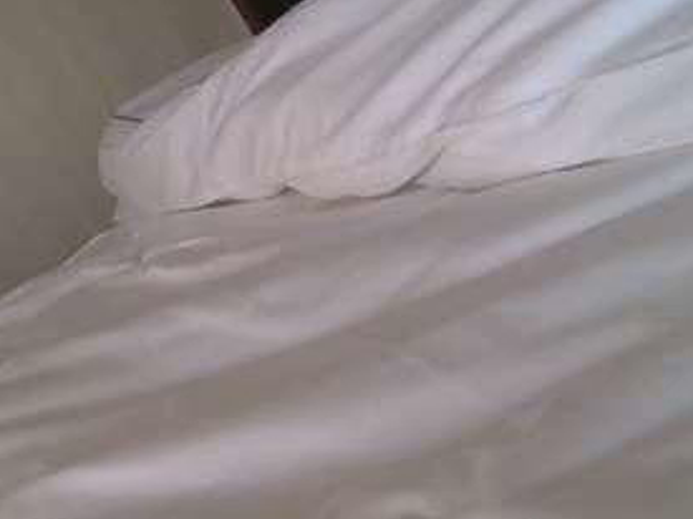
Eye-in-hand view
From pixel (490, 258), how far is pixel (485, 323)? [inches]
2.9 inches

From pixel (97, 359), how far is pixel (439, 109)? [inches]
12.3 inches

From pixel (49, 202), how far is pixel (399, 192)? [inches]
112.1 inches

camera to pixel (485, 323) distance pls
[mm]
438 millimeters

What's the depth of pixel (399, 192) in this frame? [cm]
74.5 centimeters

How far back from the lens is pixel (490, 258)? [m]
0.505 meters

